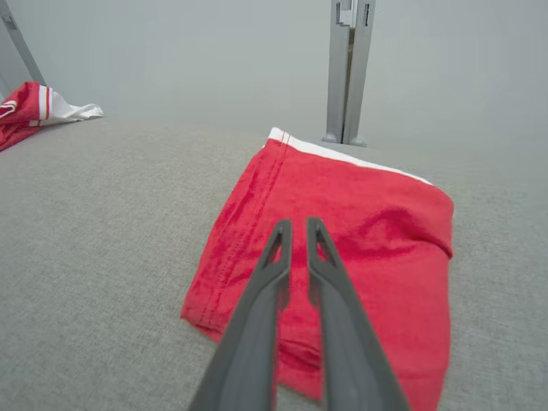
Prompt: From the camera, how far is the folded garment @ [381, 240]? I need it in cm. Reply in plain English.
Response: The folded garment @ [381, 240] has a depth from the camera of 18.3 centimeters.

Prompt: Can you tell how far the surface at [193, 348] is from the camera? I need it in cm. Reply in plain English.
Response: The camera's distance to the surface at [193, 348] comes out to 17.2 centimeters.

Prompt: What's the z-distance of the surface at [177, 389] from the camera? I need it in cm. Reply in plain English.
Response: The depth of the surface at [177, 389] is 15.7 centimeters.

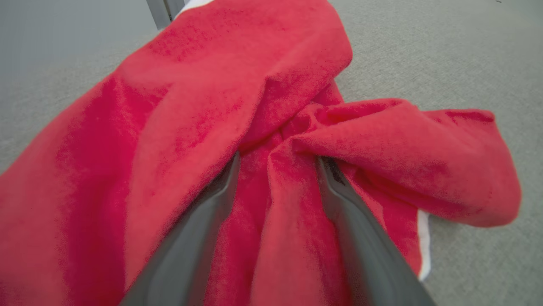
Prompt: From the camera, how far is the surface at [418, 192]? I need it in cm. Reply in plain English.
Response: The surface at [418, 192] has a depth from the camera of 9.1 centimeters.

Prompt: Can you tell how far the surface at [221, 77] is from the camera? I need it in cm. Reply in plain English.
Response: The camera's distance to the surface at [221, 77] comes out to 10.9 centimeters.

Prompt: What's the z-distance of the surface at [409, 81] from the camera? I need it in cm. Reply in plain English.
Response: The depth of the surface at [409, 81] is 17.1 centimeters.

